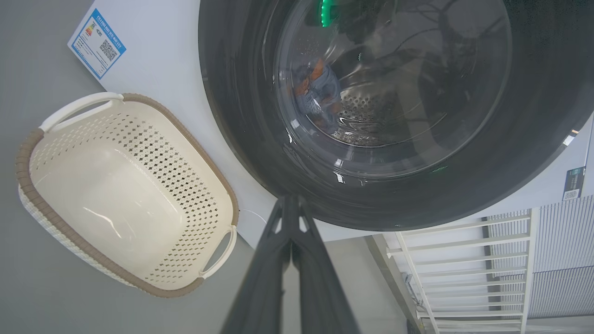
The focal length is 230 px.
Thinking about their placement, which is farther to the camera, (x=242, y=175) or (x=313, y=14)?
(x=242, y=175)

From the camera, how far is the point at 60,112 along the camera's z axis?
0.234 metres

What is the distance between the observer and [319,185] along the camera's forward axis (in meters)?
0.375

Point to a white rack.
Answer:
(464, 260)

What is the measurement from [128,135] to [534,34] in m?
0.552

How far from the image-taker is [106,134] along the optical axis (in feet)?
1.161

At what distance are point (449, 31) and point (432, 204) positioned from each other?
0.760ft

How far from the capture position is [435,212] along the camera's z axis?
33.6 centimetres

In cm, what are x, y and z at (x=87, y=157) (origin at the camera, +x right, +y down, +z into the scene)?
(-33.1, -0.4, 34.3)

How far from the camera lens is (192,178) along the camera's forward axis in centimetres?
42.4

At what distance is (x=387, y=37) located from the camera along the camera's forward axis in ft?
1.003

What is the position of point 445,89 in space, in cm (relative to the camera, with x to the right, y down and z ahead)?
(19.8, -9.5, 30.3)

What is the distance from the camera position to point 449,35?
0.267 m

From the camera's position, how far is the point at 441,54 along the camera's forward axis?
0.933 ft

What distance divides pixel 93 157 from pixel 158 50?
0.203 m

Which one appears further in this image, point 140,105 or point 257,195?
point 257,195

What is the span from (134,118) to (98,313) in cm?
29.0
